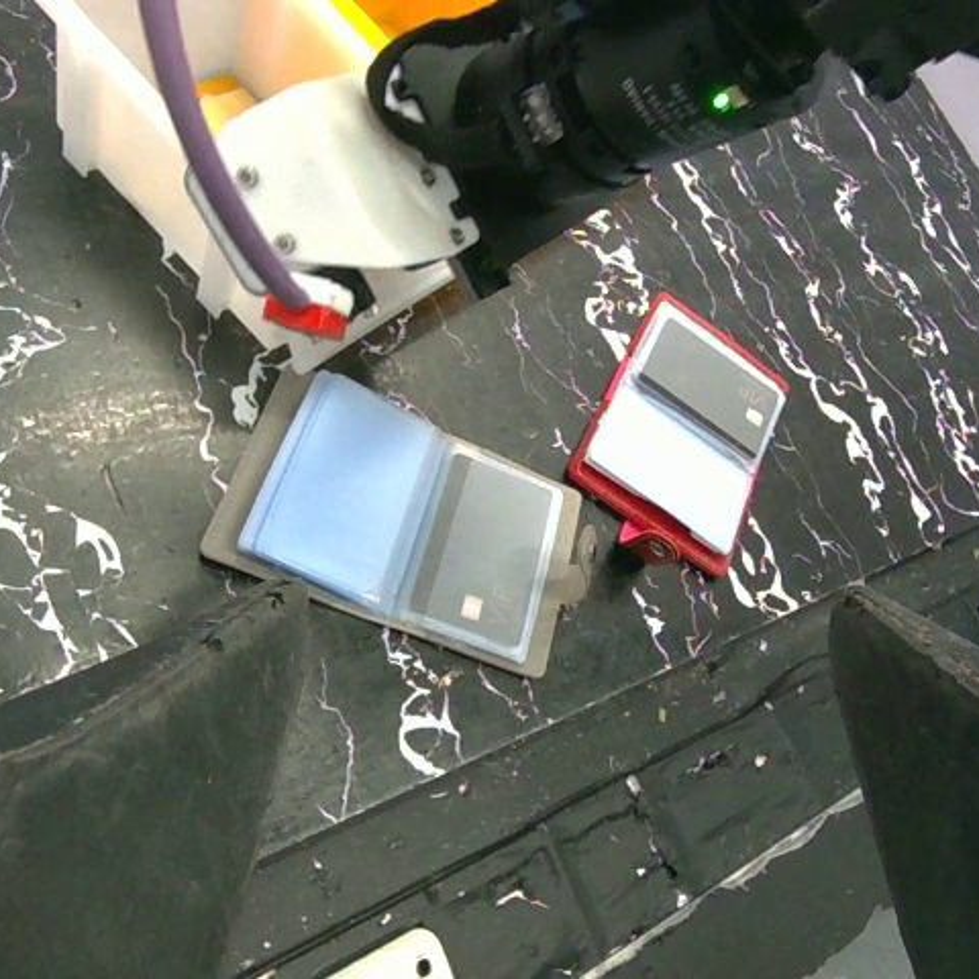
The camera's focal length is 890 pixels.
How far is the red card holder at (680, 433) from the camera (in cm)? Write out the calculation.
Real size ≈ 10.3 cm
Opposite edges: (602, 398), (757, 472)
Size in the image = √((757 - 602)² + (472 - 398)²) = 172 px
Distance from the camera = focal length · real size / size in the image = 890 · 10.3 / 172 = 53.3 cm
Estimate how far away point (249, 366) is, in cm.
40.7
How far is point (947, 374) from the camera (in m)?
0.67
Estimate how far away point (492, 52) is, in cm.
26.8
